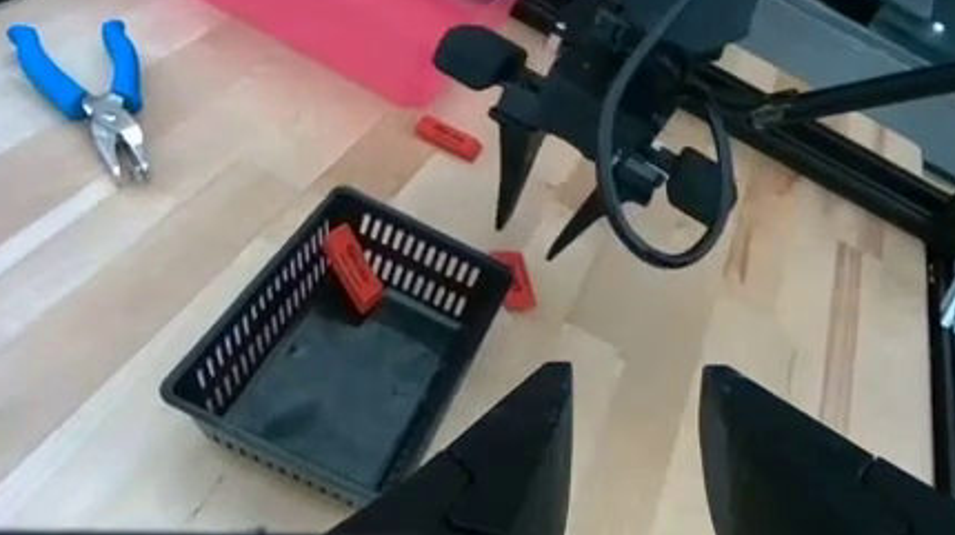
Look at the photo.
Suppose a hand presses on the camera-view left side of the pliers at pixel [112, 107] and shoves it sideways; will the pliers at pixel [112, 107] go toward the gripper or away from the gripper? toward the gripper
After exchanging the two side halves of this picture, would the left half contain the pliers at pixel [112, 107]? no
